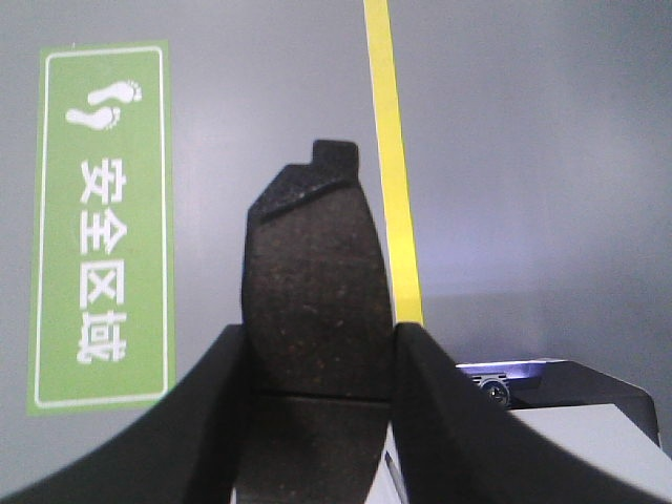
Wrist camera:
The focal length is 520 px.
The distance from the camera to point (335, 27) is 117.1 cm.
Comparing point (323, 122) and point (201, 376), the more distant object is point (323, 122).
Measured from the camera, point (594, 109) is 112.4 cm away.
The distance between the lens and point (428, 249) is 109.3 cm.
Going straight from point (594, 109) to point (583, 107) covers 2.4 cm.
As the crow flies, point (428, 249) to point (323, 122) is 35.6 cm.
